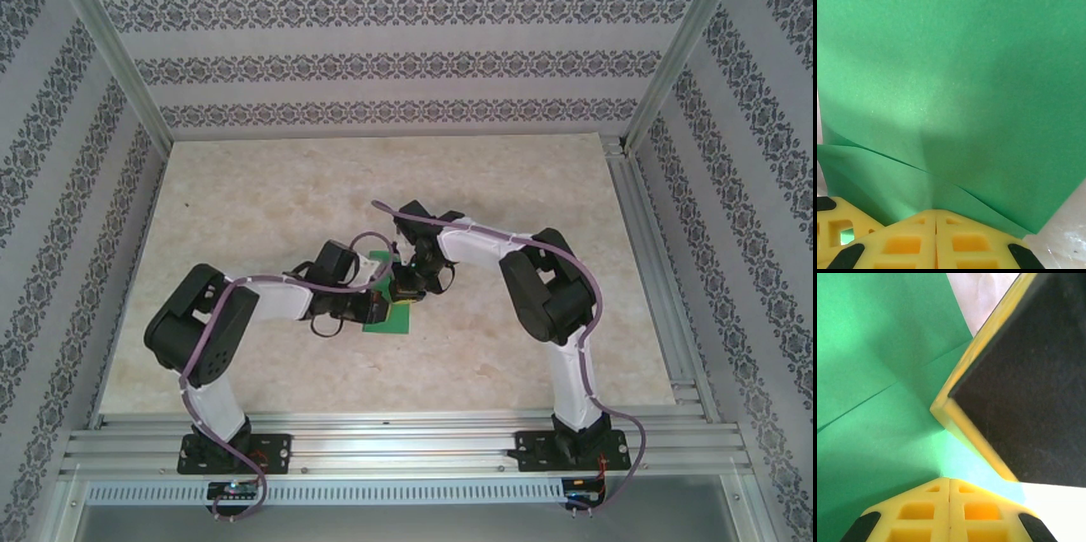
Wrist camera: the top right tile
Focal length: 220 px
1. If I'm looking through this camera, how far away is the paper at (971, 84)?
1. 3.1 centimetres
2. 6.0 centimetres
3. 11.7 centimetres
2.
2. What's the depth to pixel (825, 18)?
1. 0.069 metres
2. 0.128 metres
1.
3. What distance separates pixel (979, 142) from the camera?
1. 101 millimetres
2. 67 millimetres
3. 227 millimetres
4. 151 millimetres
2.
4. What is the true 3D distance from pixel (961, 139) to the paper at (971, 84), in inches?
0.7 inches
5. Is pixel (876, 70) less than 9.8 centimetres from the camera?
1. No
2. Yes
2.
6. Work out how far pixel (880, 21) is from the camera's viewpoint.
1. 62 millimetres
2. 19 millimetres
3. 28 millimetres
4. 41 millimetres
1.
